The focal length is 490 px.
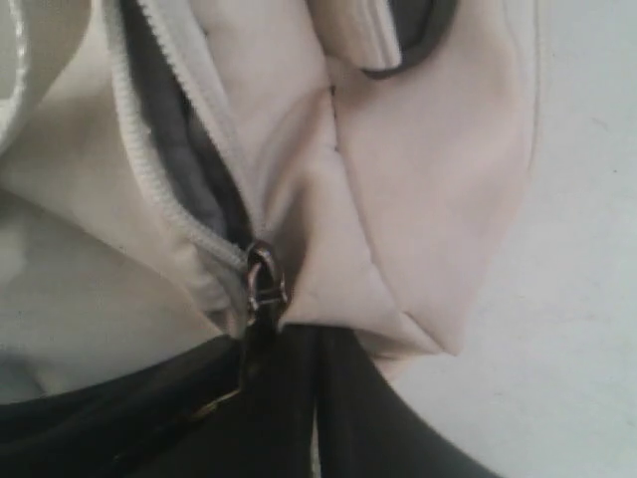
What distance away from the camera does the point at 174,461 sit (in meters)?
0.06

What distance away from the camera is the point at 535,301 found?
190 mm

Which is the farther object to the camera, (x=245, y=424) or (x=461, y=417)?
(x=461, y=417)

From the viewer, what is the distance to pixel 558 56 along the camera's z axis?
0.587 ft

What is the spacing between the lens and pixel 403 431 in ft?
0.23

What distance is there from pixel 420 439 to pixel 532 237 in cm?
13.8

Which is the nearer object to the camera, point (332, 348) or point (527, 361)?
point (332, 348)

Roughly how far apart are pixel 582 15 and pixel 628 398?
14.5cm

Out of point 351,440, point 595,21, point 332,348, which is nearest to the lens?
point 351,440

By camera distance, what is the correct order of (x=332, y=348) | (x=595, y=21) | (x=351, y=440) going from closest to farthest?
(x=351, y=440)
(x=332, y=348)
(x=595, y=21)

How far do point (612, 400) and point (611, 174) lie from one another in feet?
0.29

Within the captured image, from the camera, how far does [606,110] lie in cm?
18.1

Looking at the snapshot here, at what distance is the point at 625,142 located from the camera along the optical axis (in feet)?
0.60

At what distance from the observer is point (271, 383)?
0.273 feet

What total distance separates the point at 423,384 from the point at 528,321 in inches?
1.89

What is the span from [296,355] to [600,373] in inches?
6.09

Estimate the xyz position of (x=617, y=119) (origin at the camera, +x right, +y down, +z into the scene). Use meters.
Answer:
(0.110, -0.037, 0.181)

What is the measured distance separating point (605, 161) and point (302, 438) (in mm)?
165

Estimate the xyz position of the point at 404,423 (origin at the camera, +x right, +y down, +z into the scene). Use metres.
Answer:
(0.013, 0.030, 0.073)

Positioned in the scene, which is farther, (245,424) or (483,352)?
(483,352)

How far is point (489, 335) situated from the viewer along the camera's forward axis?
0.19 metres

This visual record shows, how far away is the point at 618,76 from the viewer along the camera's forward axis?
0.18m

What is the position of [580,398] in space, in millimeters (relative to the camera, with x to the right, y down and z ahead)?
(103, 71, 194)
